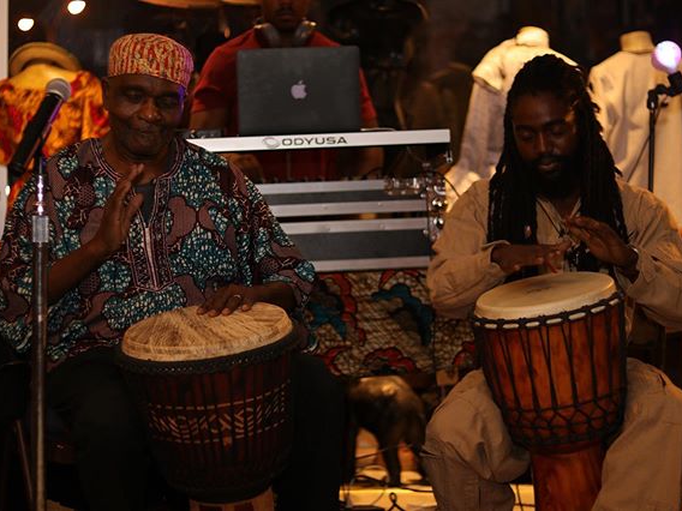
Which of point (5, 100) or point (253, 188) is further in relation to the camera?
point (5, 100)

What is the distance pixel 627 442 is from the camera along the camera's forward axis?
315 cm

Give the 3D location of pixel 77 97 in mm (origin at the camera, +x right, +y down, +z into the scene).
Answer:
(-1296, -776, 5924)

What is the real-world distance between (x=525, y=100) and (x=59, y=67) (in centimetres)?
344

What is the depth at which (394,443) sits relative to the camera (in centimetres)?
559

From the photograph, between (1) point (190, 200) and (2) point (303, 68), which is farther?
(2) point (303, 68)

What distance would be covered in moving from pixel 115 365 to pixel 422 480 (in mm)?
2613

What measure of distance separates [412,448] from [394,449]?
0.18 meters

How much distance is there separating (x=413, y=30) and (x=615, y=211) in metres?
3.37

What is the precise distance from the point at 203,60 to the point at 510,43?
1.65 metres

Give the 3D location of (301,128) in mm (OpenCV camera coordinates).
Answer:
(-135, -437, 4160)

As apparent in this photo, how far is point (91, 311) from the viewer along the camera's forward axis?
3357 millimetres

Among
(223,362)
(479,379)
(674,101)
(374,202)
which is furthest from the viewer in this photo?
(674,101)

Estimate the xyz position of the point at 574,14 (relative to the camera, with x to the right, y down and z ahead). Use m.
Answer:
(1.31, -1.35, 6.78)

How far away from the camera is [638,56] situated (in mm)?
5958

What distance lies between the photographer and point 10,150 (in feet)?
19.8

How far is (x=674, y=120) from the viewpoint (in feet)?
19.4

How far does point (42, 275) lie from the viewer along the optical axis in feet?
9.06

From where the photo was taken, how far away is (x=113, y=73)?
344 cm

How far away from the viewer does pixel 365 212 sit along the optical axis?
4.16m

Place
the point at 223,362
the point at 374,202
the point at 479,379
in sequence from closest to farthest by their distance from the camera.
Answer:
the point at 223,362 → the point at 479,379 → the point at 374,202

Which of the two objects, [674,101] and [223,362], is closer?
[223,362]

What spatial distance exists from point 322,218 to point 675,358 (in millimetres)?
2260
